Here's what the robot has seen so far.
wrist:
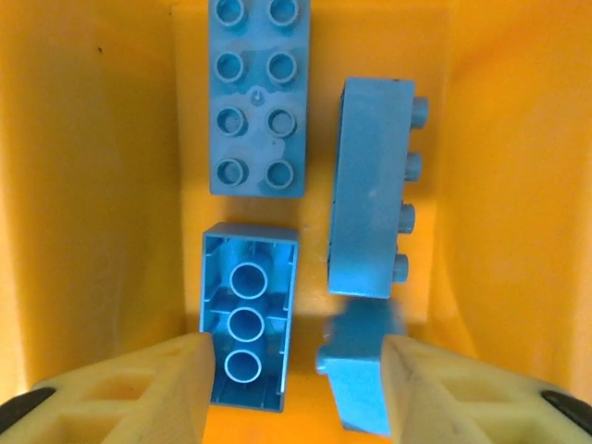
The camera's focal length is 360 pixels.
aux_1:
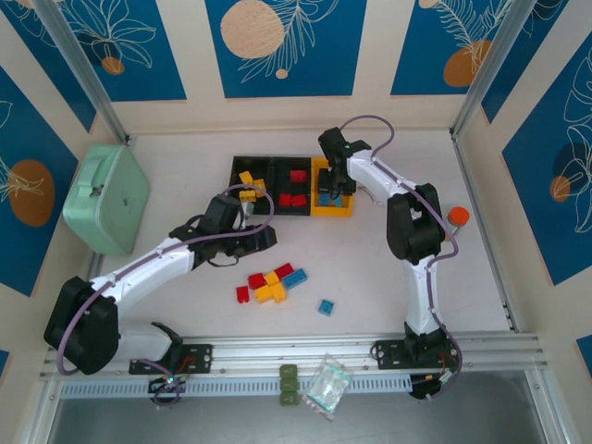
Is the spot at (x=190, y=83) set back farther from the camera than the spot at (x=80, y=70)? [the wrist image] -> Yes.
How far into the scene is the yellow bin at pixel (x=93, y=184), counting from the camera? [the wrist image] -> 3.5in.
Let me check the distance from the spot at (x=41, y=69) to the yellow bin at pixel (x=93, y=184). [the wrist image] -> 1.1in.
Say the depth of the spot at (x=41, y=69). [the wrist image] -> 2.8in.
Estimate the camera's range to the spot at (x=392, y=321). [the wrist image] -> 4.9in.
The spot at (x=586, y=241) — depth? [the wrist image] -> 2.4in.
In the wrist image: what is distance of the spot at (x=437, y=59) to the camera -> 4.9in.
